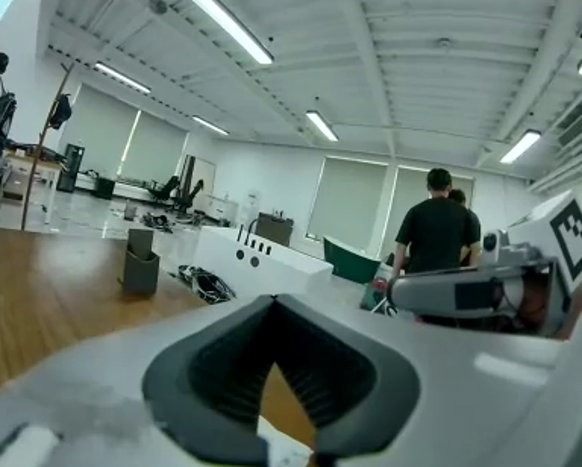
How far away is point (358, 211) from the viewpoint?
4.79 meters

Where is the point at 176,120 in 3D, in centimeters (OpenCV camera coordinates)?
(-240.8, -230.5, 402.0)

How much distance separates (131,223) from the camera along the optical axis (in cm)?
338.1

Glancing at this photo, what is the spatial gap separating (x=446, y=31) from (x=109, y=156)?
5880 mm

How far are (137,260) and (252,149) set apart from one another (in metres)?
4.76

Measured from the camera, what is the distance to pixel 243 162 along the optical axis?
4894 mm

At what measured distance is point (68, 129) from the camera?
3.04 m

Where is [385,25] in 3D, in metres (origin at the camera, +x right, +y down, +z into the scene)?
(0.951, -1.841, 1.495)

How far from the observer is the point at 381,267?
14.511 ft

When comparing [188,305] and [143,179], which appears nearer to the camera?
[188,305]

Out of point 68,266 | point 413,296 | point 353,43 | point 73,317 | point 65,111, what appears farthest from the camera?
point 353,43

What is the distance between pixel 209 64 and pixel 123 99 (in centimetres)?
239.4

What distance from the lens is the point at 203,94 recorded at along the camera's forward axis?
3788mm

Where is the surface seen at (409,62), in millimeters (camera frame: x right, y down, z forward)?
(1365, -1759, 1919)

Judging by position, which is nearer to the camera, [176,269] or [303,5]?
[303,5]

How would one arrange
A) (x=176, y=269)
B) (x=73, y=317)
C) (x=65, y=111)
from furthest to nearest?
(x=176, y=269) → (x=65, y=111) → (x=73, y=317)

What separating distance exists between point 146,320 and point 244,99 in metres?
4.26

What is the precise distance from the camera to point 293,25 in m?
1.71

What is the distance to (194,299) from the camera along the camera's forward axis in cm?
64.9

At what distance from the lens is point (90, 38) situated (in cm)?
195.7

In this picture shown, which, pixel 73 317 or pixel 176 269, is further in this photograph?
pixel 176 269

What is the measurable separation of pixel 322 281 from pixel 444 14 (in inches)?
107.45

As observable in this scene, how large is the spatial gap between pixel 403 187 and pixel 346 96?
95.16 inches
